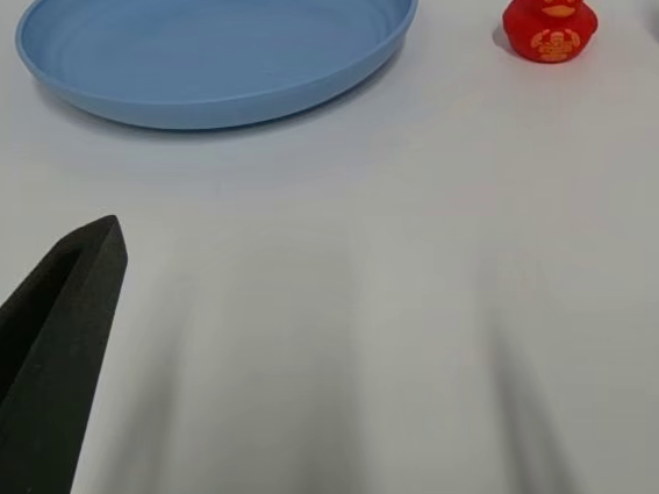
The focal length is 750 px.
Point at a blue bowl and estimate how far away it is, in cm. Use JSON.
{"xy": [212, 31], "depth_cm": 41.0}
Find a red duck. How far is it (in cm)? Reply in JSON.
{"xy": [548, 16], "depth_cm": 35.8}
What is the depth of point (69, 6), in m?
0.406
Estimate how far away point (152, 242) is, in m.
0.285
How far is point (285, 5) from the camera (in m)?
0.428
